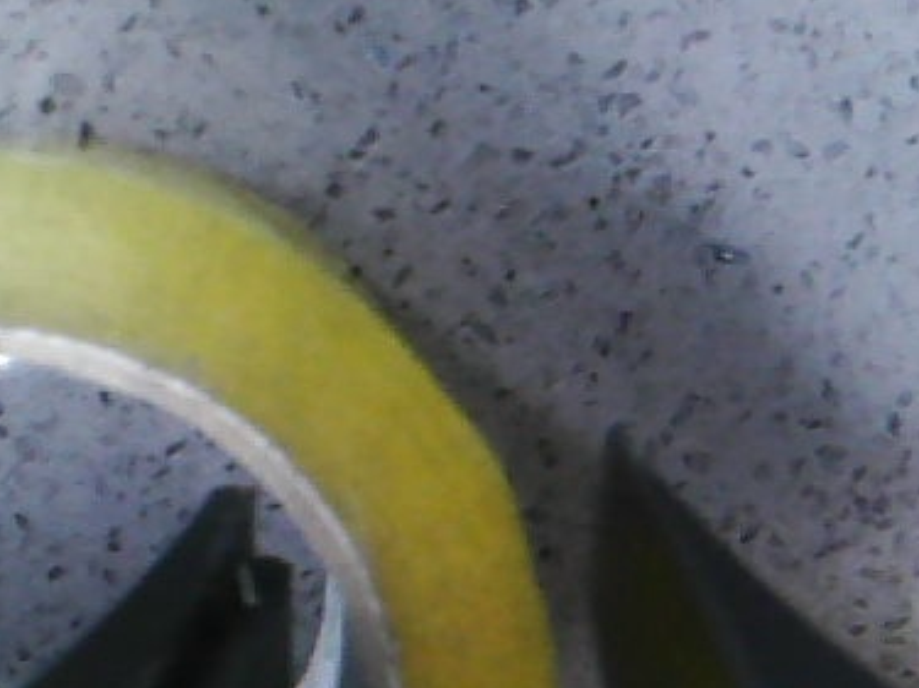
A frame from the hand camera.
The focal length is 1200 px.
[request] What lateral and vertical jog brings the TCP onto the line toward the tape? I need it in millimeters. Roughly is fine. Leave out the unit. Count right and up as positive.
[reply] (-27, +32)
